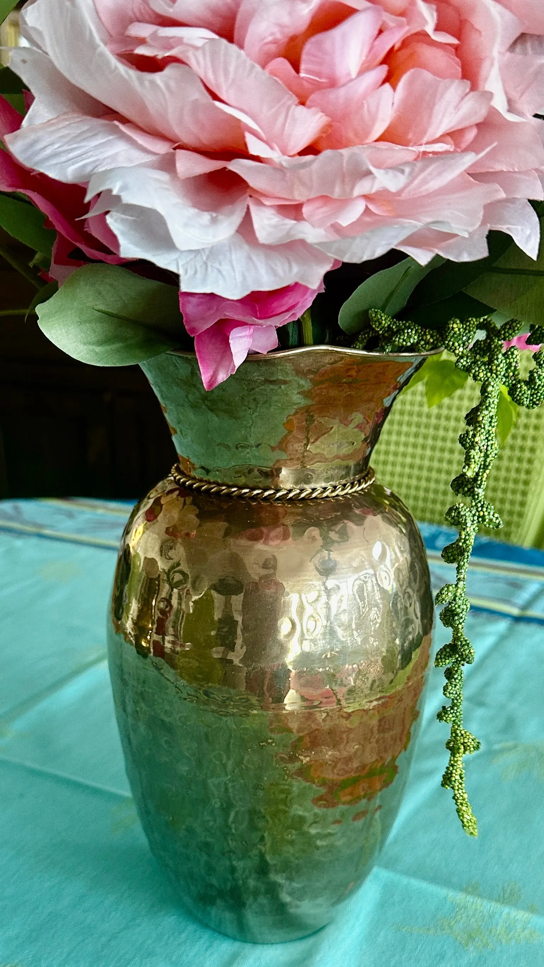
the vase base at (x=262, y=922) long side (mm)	68
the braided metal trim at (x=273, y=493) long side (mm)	83
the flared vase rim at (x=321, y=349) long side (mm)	105
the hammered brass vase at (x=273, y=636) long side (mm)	249
